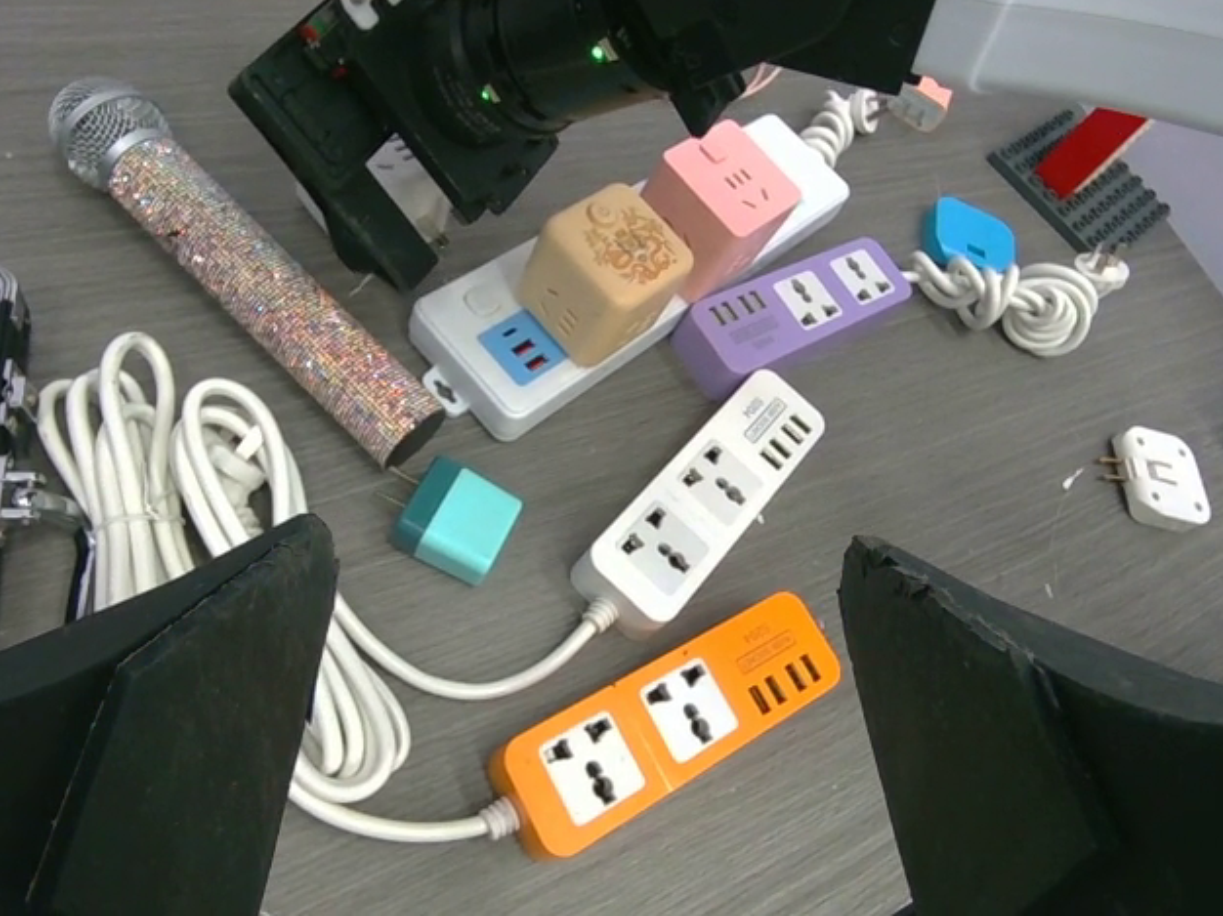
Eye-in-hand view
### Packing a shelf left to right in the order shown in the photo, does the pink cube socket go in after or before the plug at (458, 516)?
after

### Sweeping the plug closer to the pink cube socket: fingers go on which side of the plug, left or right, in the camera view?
left

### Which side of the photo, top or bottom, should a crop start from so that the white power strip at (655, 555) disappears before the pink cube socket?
bottom

